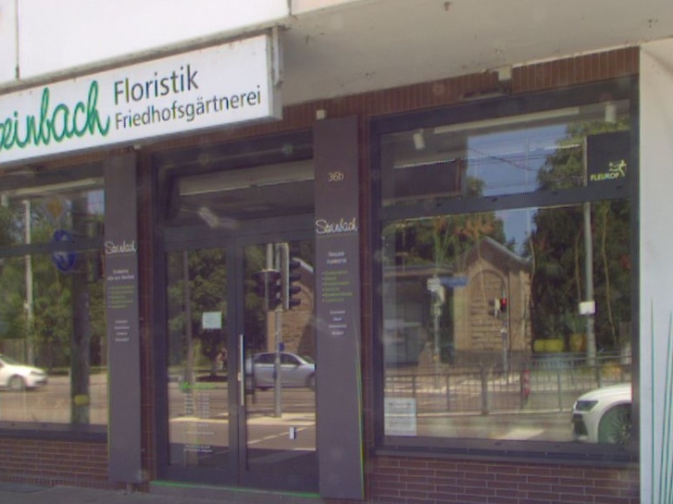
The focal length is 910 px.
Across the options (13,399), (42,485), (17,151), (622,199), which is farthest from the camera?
(13,399)

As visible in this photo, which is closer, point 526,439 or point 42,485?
point 526,439

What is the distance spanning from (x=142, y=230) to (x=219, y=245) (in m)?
0.85

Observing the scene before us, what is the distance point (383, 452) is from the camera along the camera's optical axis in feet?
23.6

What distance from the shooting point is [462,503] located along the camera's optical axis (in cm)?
689

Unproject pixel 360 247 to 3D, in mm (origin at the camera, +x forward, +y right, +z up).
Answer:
(7296, 182, 29)

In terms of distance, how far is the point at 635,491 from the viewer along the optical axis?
628 cm

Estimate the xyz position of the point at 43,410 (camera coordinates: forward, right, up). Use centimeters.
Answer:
(975, -322, -167)

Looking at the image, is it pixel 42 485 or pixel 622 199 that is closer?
pixel 622 199

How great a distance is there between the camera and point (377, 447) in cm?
724

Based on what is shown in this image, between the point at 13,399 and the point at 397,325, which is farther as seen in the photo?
the point at 13,399

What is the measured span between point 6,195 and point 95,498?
362 centimetres

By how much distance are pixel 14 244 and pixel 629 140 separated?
6.87 meters

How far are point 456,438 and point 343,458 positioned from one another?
921 mm

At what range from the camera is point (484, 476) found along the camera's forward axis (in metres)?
6.81

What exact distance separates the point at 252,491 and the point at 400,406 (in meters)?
1.56

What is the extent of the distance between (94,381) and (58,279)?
6.92ft

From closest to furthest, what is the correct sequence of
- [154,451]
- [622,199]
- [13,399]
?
[622,199], [154,451], [13,399]

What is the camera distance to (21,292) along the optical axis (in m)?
10.5

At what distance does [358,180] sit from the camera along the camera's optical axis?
24.1 ft

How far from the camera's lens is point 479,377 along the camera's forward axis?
7824 mm

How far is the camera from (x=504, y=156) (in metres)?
8.52

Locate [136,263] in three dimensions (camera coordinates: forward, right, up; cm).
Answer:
(844, -186, -10)
